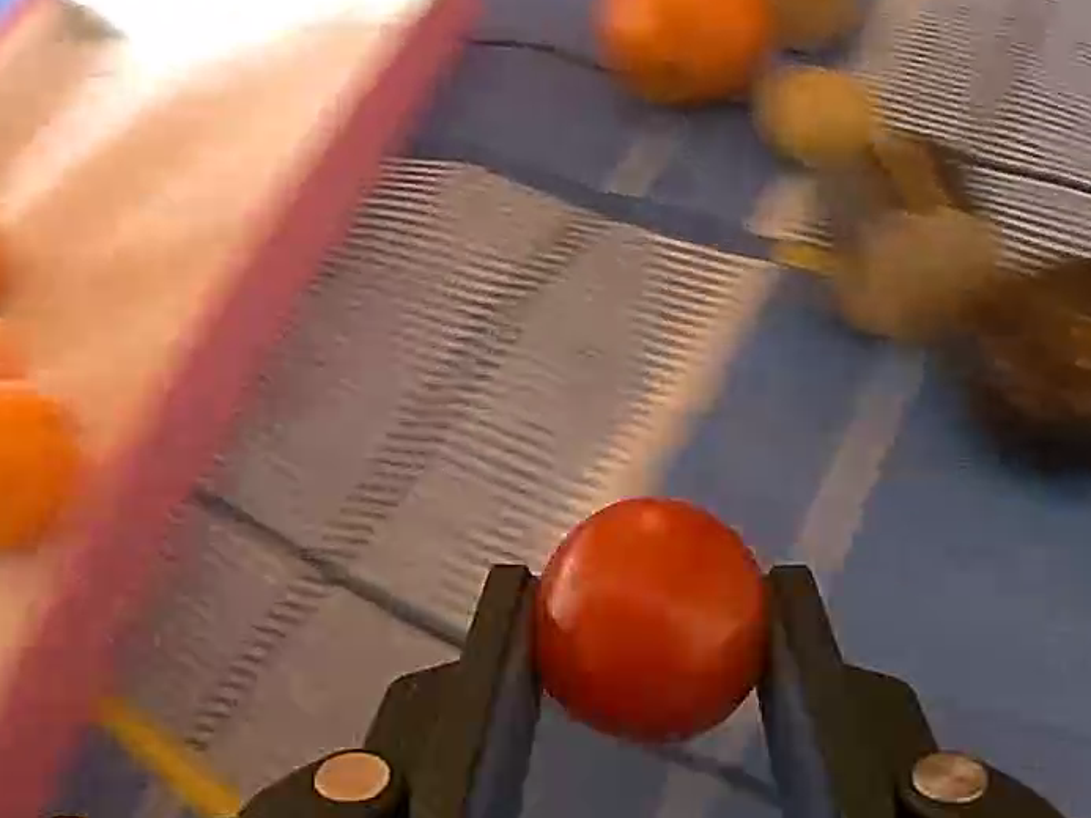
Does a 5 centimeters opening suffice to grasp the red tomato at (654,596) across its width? yes
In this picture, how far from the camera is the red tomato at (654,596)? about 10.5 centimeters
